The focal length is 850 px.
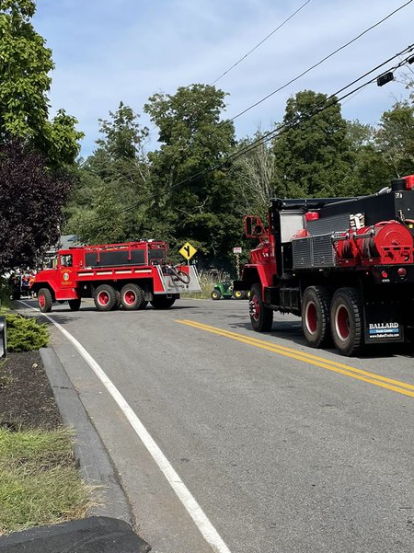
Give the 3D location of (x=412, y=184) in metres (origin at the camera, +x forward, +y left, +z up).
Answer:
(14.52, -3.45, 1.55)

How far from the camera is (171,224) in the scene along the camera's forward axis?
62.0 m

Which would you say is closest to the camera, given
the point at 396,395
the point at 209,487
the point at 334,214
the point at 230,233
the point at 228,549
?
the point at 228,549

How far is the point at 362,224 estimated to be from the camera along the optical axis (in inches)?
573

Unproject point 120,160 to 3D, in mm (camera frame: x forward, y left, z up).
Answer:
(72119, 7389, 9957)

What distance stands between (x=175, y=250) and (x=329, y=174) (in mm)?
12900

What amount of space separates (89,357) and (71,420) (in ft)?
22.9

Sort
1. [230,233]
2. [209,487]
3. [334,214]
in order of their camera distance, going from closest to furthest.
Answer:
[209,487]
[334,214]
[230,233]

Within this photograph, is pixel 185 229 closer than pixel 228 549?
No

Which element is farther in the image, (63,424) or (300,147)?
(300,147)

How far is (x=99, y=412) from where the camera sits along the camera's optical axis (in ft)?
33.1

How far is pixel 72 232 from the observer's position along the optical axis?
6734cm

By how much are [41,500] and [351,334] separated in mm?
9166

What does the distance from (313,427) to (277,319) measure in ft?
49.8

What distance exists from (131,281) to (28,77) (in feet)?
31.3

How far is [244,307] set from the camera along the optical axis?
105ft

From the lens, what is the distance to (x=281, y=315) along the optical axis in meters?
25.1

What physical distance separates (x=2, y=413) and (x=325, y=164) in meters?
56.6

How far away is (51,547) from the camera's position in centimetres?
512

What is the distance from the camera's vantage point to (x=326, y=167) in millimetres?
63780

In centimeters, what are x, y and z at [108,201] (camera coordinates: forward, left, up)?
(6391, 753, 568)

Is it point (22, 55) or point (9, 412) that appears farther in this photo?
point (22, 55)

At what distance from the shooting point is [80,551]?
5.12 metres
